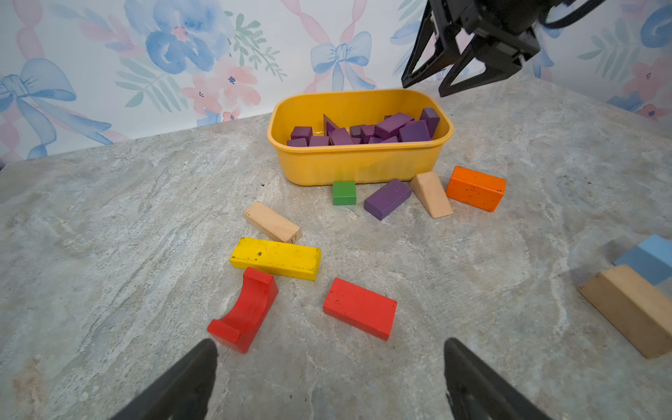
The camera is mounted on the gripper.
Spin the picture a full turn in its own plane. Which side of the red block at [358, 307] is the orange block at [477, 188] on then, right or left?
right

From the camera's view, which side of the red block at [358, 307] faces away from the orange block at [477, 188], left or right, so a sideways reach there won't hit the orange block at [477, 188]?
left

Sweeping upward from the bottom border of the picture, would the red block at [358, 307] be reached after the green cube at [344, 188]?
no

